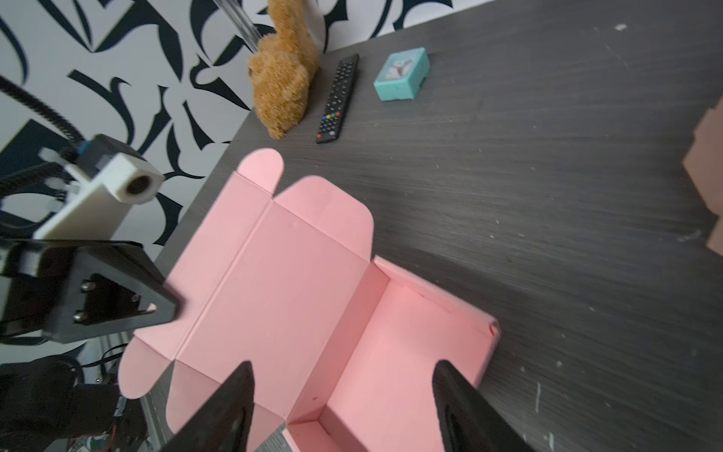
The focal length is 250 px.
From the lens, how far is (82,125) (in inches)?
21.00

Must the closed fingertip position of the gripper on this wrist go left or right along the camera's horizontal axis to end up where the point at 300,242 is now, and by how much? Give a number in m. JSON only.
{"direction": "left", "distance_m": 0.036}

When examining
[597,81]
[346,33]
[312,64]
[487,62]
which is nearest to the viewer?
[597,81]

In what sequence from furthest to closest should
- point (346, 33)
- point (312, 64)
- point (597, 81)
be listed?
point (346, 33) > point (312, 64) > point (597, 81)

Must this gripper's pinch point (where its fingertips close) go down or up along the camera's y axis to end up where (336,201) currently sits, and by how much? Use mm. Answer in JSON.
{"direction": "up", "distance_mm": 72}

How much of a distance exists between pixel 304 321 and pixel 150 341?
4.67 inches

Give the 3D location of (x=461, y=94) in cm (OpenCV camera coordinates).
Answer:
(14.5, -15.7, 31.6)

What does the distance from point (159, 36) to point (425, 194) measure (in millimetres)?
718

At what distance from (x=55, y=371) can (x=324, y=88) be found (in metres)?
0.598

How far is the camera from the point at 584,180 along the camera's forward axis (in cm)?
20.5

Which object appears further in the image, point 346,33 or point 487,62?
point 346,33

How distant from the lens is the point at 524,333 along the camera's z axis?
18.3 centimetres

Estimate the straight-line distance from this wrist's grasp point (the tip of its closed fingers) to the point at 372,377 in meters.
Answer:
0.149

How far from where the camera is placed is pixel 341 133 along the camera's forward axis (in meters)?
0.418

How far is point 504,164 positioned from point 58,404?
60.0 centimetres

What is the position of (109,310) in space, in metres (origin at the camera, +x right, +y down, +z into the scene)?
(-0.192, 0.063, 0.207)

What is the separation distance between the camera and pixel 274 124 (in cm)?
50.1

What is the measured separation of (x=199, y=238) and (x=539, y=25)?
429 millimetres

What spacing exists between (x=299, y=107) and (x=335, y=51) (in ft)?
0.684

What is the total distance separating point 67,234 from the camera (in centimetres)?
19.6

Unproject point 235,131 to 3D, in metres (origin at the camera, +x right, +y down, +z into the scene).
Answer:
(-0.323, -0.269, 0.750)

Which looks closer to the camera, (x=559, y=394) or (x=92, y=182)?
(x=559, y=394)

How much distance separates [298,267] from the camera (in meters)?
0.209

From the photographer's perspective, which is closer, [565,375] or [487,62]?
[565,375]

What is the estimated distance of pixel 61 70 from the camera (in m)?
0.497

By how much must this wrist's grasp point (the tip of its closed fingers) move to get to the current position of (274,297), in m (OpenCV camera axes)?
(-0.056, 0.002, 0.111)

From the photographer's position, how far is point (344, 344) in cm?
22.8
